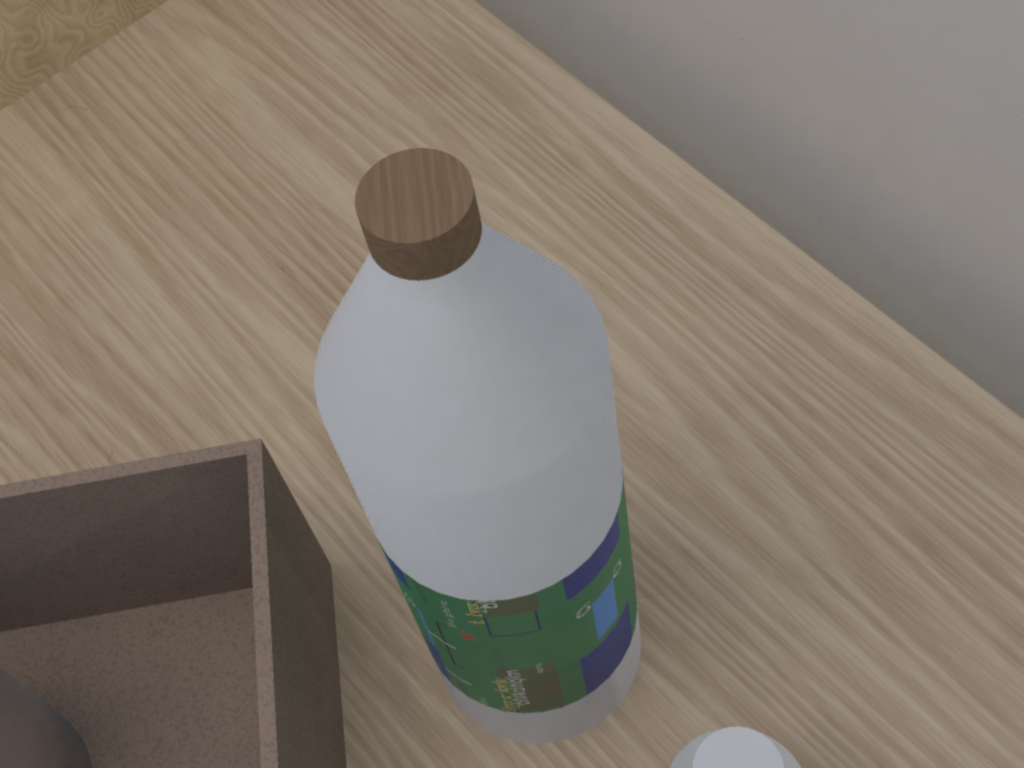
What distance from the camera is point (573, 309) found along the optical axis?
0.408 m

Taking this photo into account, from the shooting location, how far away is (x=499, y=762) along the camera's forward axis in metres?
0.596

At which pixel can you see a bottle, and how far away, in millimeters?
[485,453], 394 millimeters

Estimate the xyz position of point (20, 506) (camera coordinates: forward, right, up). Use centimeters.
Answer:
(55.7, -19.1, -4.8)

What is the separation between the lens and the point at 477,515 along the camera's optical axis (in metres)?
0.412

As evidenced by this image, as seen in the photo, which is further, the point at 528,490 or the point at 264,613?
the point at 264,613

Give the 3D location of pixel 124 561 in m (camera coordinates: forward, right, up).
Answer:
(0.608, -0.165, -0.075)

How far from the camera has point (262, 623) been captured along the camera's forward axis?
510mm

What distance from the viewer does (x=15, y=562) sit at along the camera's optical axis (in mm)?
595

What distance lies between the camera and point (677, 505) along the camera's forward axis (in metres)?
0.647

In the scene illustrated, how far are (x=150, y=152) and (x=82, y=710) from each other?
0.320m

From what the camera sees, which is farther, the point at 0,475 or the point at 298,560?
the point at 0,475

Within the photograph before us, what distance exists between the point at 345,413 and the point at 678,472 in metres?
0.281

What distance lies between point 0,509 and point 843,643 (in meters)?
0.348

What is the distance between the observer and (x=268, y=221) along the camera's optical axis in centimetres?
76.0

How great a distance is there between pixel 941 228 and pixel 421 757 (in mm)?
339

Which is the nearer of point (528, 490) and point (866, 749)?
point (528, 490)

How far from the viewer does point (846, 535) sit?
2.066 ft
